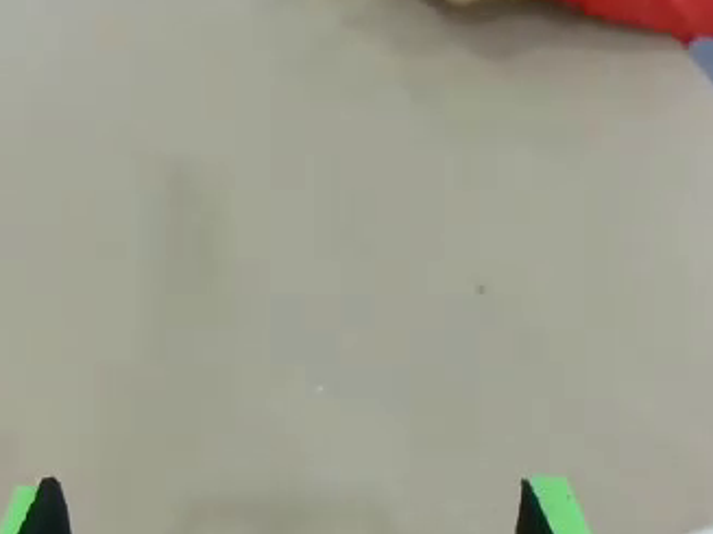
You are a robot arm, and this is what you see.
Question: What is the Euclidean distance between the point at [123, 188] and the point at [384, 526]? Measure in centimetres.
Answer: Approximately 25.0 centimetres.

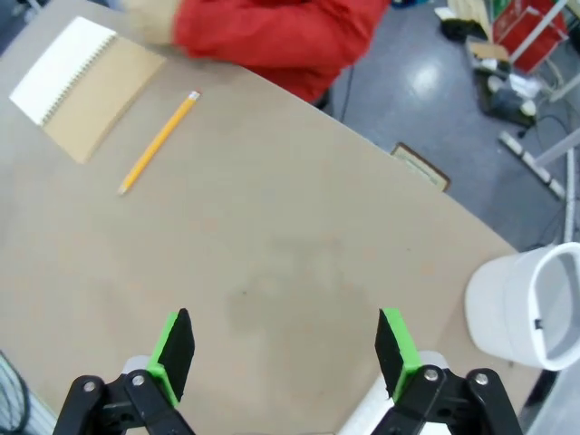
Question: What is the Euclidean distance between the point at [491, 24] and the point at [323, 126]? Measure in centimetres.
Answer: Approximately 200.3 centimetres.

